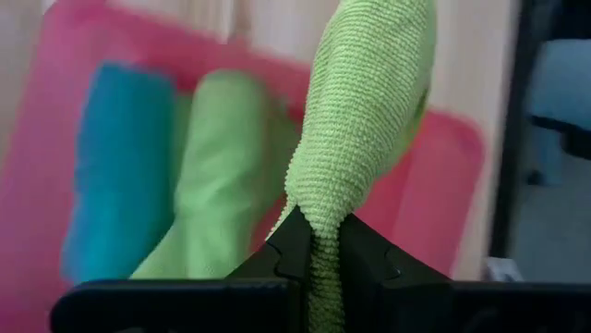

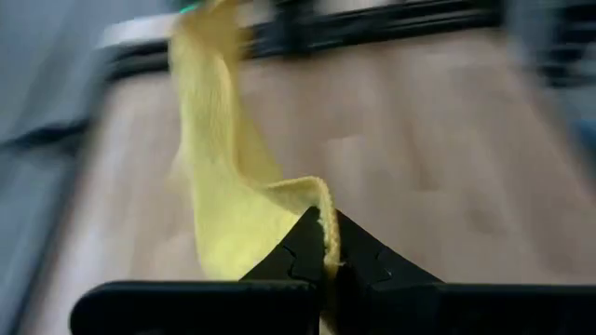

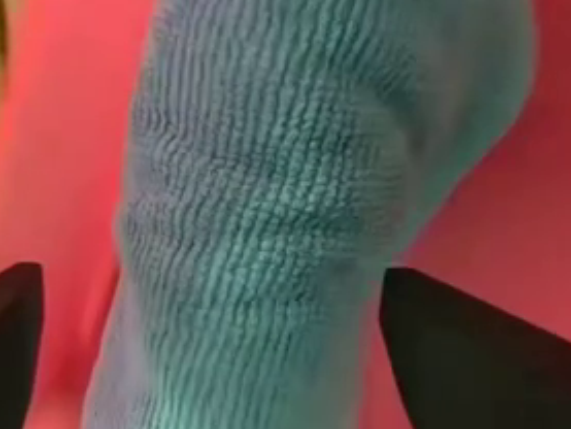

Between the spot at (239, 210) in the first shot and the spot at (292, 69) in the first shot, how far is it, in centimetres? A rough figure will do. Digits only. 12
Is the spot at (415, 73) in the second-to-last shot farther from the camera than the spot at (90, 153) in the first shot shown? Yep
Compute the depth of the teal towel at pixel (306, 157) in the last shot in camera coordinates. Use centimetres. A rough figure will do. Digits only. 10
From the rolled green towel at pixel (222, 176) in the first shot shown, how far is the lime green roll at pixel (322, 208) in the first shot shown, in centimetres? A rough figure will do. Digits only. 12
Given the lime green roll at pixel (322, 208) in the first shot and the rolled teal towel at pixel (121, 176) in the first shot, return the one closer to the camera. lime green roll
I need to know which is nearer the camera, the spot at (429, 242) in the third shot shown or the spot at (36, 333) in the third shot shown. spot at (36, 333) in the third shot shown
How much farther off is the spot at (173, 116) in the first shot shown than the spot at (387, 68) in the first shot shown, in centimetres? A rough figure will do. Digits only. 11
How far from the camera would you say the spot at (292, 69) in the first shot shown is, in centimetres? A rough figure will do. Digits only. 24
